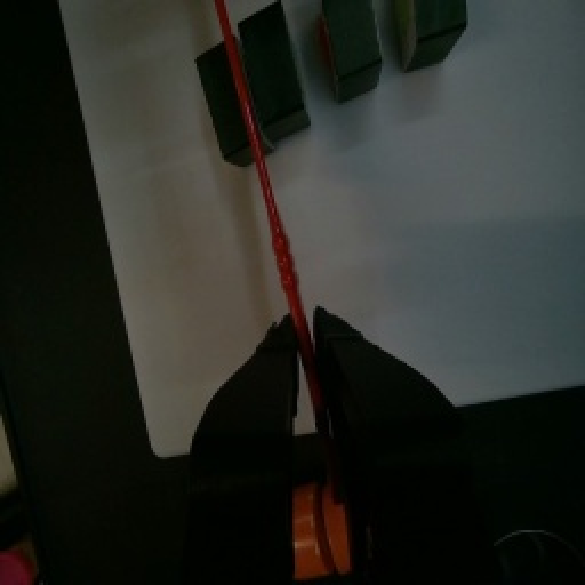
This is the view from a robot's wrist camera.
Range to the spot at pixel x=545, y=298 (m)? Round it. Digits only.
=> 0.18
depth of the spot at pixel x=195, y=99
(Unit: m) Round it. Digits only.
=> 0.20
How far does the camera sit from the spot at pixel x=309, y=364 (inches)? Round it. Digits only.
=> 5
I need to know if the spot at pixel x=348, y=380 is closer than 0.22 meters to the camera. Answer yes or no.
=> Yes
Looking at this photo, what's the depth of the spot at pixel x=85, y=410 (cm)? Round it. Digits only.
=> 23
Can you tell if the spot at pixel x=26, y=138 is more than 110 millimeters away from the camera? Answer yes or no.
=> Yes
